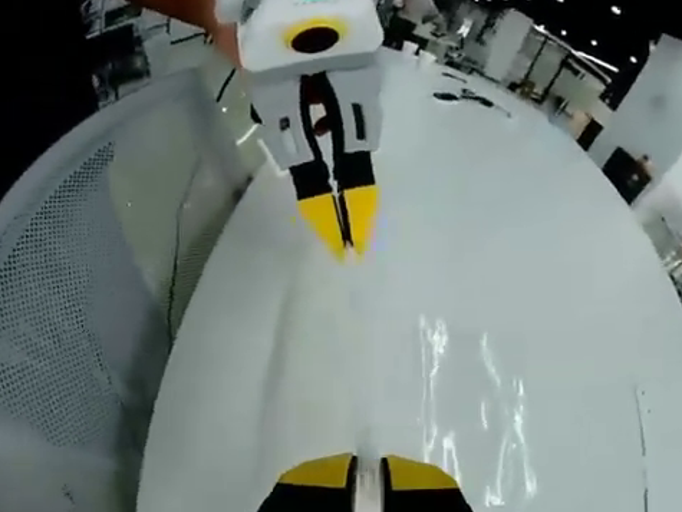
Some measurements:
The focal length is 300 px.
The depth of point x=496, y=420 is 21.0 centimeters.
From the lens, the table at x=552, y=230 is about 43.7 centimeters away.
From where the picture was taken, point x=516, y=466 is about 18.2 centimeters away.
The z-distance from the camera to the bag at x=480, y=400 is 22.1 centimeters.
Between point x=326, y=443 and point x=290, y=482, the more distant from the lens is point x=326, y=443.
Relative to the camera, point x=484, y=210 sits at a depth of 41.0 centimeters.
